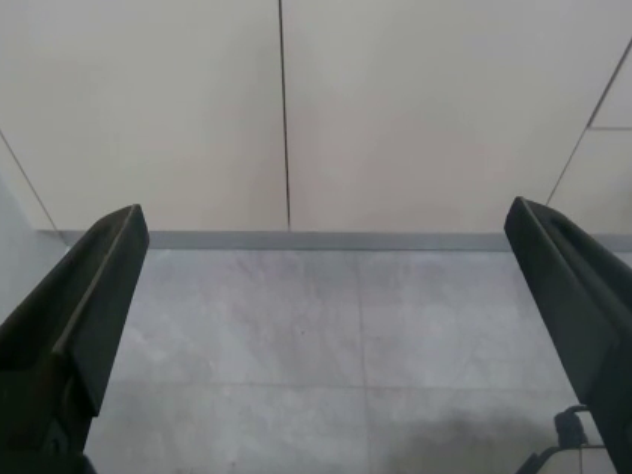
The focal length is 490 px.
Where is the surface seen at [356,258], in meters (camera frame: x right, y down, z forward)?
(0.085, 0.046, 1.042)

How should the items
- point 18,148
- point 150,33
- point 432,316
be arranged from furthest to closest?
point 432,316, point 18,148, point 150,33

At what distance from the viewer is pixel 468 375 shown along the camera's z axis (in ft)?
2.84

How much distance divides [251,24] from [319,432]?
620 millimetres

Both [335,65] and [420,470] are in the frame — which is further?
[420,470]

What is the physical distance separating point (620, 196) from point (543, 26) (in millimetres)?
382

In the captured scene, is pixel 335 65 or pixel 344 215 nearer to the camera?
pixel 335 65

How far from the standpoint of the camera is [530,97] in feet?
2.28

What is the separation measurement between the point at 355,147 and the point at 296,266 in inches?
13.83

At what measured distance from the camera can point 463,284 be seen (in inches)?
39.04

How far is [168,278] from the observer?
1.01m

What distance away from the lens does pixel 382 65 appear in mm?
654

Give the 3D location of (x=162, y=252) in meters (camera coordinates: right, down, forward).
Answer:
(-0.332, 0.034, 1.054)

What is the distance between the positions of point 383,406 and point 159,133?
0.57 m

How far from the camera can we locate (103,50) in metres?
0.63

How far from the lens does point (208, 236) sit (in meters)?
1.03

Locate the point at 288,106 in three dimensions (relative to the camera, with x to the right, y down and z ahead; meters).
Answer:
(-0.039, -0.186, 0.704)

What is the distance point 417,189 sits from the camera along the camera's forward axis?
0.83 m

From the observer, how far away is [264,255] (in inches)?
41.51

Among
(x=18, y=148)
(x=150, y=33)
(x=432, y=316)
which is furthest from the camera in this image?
(x=432, y=316)

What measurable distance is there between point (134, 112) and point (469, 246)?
698 millimetres

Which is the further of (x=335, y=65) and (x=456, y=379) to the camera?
(x=456, y=379)

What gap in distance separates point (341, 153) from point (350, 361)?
0.37 m
